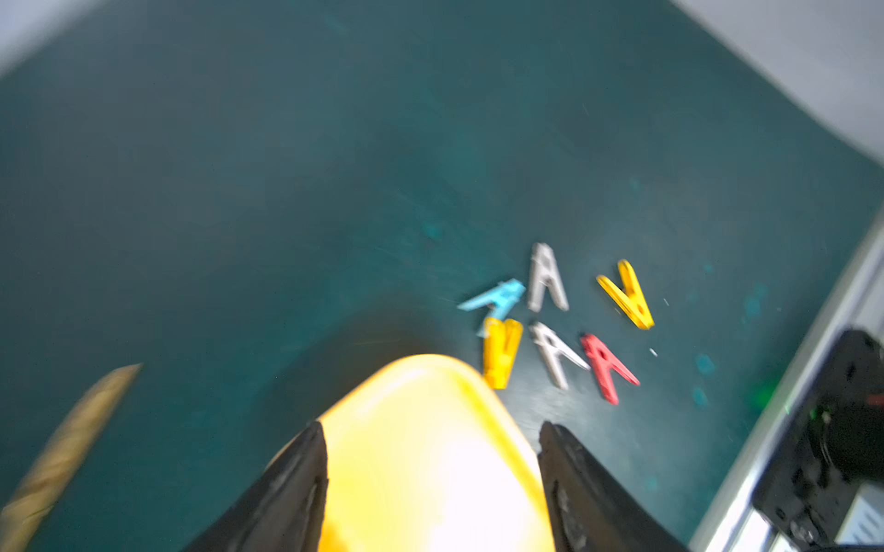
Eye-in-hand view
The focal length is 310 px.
Tell me whether the jaws would still fall short of the blue clothespin near [502, 296] once pushed 24 centimeters along their axis. Write 1 for yes and 0 for no. 0
In order to align with the yellow clothespin near [504, 332], should the arm translate left or right? right
is the blue clothespin near [502, 296] more right than the gripper fingers
Write 1 for yes and 0 for no. 1
